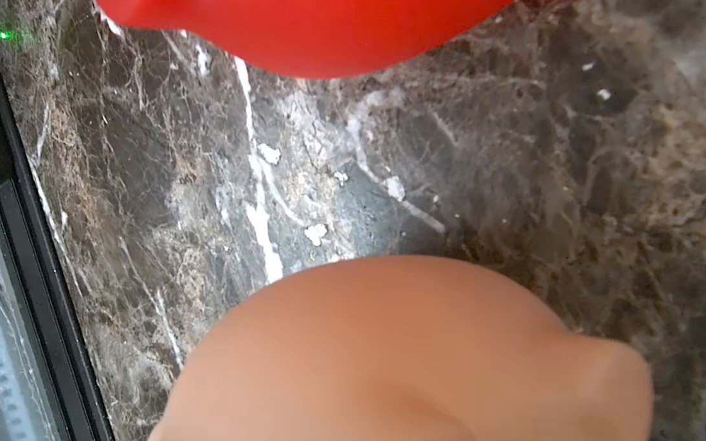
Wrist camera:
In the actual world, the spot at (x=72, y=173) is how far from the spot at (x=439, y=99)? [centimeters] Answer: 22.0 cm
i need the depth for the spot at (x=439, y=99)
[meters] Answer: 0.160 m
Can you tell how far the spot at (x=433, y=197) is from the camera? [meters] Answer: 0.165 m
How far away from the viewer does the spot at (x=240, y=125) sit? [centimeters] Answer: 19.4 cm
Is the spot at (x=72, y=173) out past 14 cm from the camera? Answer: yes
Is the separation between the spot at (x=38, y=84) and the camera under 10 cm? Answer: no
